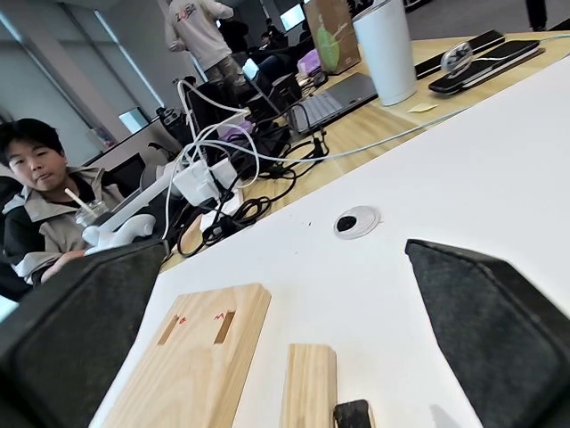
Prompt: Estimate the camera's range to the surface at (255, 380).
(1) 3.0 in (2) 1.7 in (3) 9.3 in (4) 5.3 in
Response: (3) 9.3 in

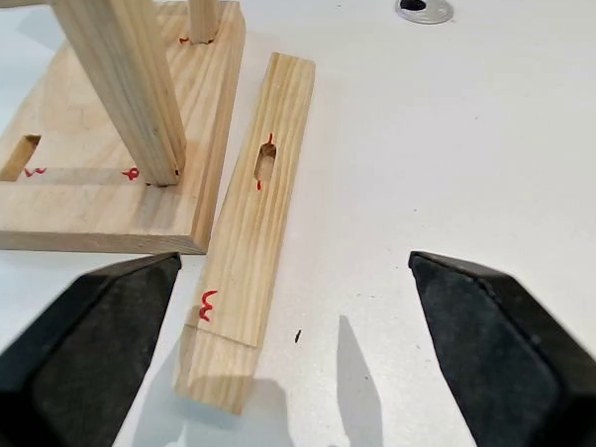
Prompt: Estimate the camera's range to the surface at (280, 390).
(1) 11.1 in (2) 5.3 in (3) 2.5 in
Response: (2) 5.3 in

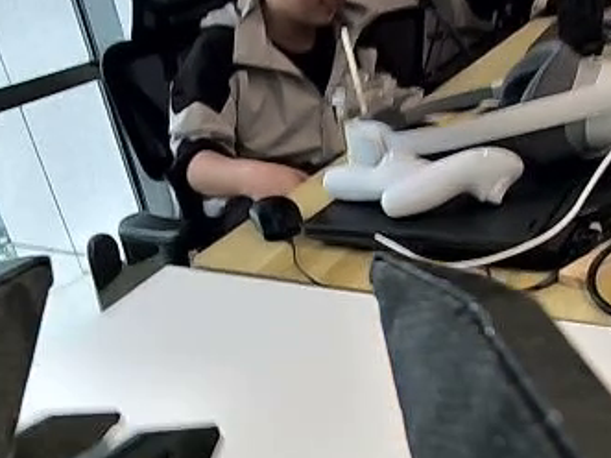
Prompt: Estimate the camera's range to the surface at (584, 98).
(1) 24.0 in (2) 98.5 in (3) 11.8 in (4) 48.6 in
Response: (1) 24.0 in

